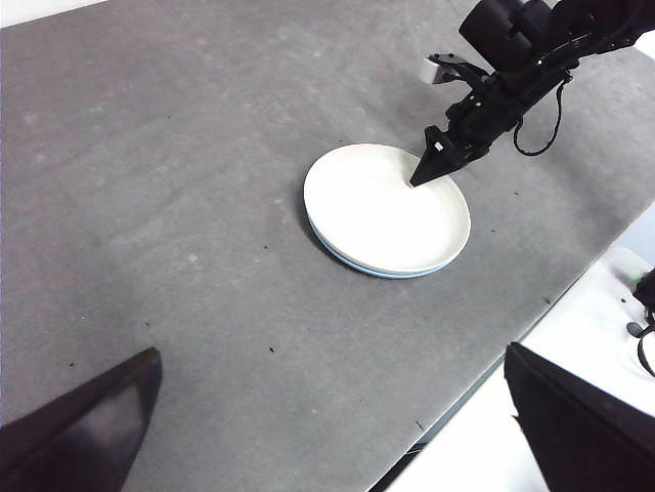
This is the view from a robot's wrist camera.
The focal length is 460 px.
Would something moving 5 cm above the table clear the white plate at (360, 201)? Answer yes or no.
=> Yes
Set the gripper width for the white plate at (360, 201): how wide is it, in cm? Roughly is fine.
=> 20 cm
